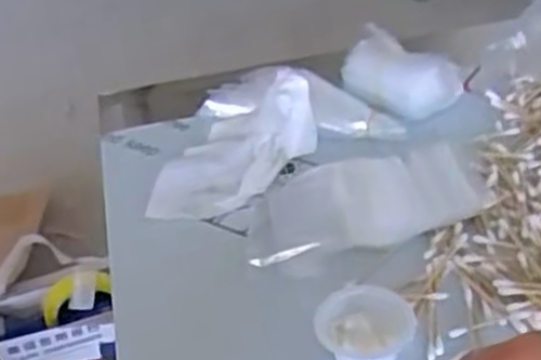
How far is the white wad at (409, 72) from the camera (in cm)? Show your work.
Edge pixels: (348, 53), (454, 103)
Real size ≈ 9.1 cm
Size in pixels = sqrt((454 - 348)^2 + (103 - 53)^2) = 117 px
Focal length ≈ 850 px
Distance = focal length * real size / size in pixels = 850 * 9.1 / 117 = 66.1 cm
